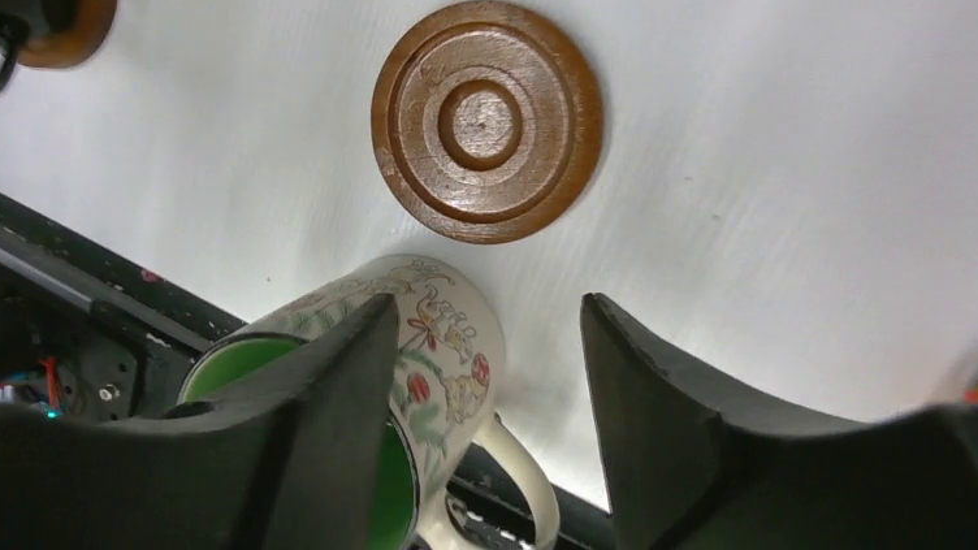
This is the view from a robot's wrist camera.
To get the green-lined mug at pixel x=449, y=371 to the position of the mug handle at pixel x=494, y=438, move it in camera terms 1.8cm right, 3.9cm down and 3.5cm forward.
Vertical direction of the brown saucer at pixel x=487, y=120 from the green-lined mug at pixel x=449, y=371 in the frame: up
